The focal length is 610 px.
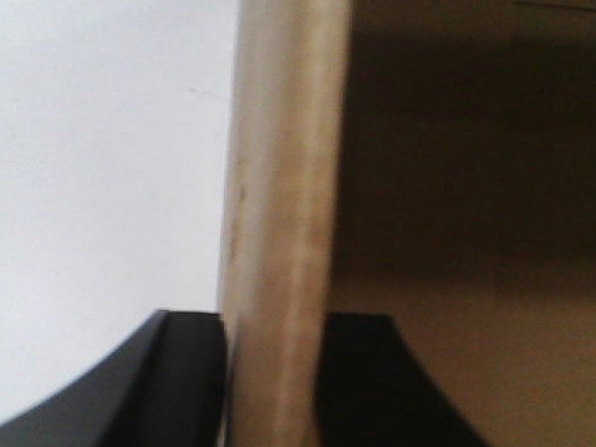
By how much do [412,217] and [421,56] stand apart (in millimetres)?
87

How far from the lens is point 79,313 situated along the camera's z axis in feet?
1.134

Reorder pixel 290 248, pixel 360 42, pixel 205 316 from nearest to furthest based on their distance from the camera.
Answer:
pixel 290 248, pixel 205 316, pixel 360 42

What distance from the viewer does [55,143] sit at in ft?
1.121

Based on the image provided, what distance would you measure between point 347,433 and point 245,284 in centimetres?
3.6

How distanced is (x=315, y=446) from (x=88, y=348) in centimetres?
29.7

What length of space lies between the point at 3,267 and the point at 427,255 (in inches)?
9.30

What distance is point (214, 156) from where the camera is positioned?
34.5cm

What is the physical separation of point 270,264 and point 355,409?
0.074 ft

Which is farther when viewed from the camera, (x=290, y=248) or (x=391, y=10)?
(x=391, y=10)

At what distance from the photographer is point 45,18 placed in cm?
33.7

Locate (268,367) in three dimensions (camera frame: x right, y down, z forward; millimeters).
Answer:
(-4, 19, 83)

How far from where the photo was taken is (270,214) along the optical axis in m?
0.087

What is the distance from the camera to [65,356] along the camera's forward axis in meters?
0.344

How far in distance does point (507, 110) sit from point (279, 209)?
296 millimetres

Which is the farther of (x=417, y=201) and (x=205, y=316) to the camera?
(x=417, y=201)

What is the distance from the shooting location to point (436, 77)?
1.113 ft

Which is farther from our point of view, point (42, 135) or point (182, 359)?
point (42, 135)

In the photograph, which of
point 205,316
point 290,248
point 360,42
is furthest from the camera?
point 360,42

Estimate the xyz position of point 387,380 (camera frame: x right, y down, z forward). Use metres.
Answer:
(0.013, 0.023, 0.091)

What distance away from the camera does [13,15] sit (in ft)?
1.101

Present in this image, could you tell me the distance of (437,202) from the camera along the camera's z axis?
0.339m

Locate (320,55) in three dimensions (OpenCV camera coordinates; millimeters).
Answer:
(3, -20, 74)
